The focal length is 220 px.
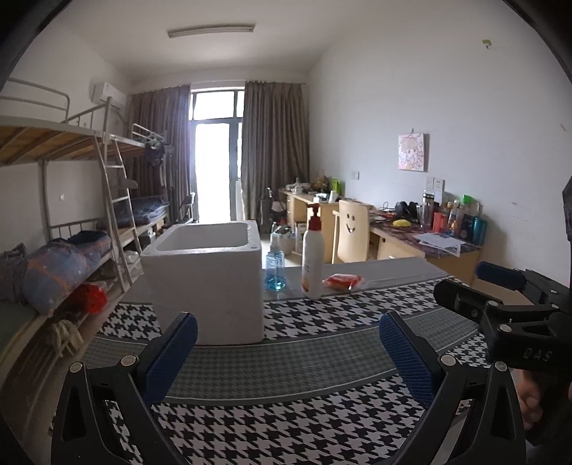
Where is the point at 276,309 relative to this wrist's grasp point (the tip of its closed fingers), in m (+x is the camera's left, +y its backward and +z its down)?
(0.021, -0.293, 0.083)

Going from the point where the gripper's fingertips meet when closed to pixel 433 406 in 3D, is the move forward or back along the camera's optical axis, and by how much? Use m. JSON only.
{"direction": "back", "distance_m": 0.088}

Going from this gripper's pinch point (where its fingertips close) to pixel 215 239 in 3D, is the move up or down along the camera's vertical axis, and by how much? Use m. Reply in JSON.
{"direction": "up", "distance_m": 0.053}

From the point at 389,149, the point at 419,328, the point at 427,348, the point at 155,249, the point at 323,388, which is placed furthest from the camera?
the point at 389,149

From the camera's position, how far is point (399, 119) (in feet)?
4.671

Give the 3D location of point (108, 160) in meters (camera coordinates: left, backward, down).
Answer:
(2.668, -2.259, -1.321)

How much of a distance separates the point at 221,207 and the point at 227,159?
0.869 m

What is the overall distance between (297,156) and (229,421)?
390.3 cm

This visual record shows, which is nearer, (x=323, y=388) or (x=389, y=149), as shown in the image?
(x=323, y=388)

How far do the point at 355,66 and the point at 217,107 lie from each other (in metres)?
2.519

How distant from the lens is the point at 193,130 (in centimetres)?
320.3

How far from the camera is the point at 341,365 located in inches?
11.16

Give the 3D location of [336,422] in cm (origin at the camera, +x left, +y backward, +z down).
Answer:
(-5.7, -19.3, 20.1)

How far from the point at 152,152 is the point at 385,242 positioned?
9.306 ft

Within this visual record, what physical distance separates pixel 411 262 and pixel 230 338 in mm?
615

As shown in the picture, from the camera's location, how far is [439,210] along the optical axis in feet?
3.644

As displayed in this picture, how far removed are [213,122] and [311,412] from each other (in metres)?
4.133

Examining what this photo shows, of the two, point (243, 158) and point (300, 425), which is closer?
point (300, 425)

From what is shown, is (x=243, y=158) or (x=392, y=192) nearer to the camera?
(x=392, y=192)

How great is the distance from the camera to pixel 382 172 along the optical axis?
1.791 m

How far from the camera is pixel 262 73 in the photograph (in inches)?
117.83

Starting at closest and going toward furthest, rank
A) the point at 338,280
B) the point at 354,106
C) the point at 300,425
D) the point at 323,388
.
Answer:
the point at 300,425 → the point at 323,388 → the point at 338,280 → the point at 354,106

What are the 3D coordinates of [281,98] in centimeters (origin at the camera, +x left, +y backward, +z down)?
(10.1, -324.5, -266.7)

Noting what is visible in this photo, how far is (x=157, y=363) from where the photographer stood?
65 millimetres

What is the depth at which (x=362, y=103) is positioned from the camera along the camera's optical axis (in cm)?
186.3

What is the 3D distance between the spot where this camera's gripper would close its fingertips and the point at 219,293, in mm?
182

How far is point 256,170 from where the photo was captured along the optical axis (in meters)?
3.560
